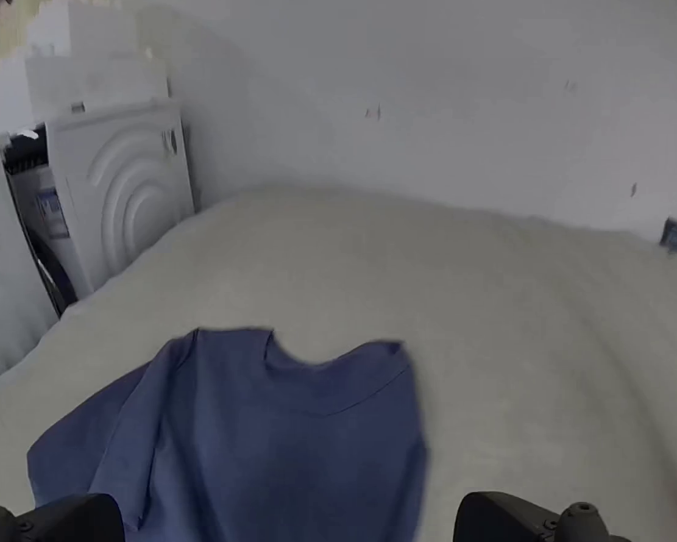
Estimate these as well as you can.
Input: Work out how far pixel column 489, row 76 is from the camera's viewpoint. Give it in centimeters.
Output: approx. 93.9cm
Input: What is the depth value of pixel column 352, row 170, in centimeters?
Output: approx. 113.5cm
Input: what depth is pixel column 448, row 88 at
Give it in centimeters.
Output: approx. 97.9cm
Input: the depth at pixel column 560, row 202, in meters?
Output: approx. 1.067m
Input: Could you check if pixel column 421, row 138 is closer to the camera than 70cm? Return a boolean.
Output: false
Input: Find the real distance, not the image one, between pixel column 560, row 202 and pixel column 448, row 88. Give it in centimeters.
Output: approx. 53.8cm
